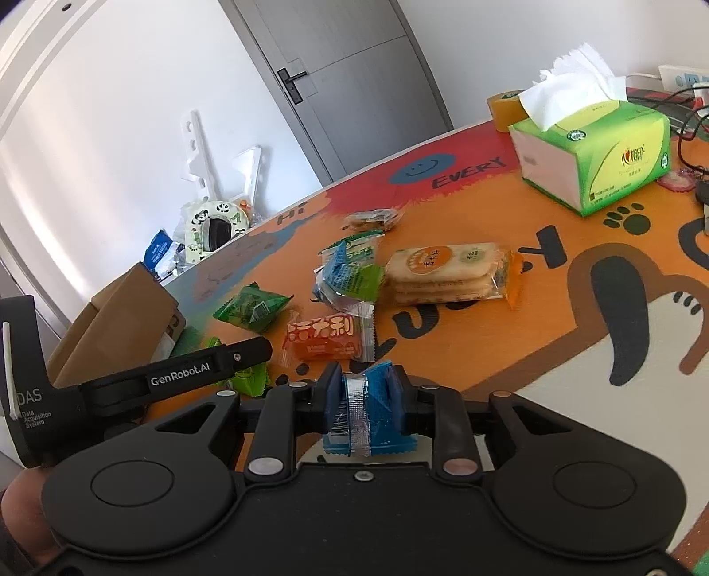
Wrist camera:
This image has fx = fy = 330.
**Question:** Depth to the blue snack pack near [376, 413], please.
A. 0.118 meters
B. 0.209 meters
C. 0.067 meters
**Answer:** A

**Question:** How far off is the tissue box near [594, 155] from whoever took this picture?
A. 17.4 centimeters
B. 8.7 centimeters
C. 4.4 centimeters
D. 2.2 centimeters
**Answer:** A

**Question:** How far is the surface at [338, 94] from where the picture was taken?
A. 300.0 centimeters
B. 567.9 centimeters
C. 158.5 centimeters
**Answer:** C

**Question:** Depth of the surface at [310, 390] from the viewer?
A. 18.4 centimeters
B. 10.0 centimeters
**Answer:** B

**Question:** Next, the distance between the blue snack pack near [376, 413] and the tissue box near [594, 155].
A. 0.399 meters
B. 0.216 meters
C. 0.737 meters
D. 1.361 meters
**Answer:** B

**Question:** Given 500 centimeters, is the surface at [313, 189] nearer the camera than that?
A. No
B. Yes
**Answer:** B

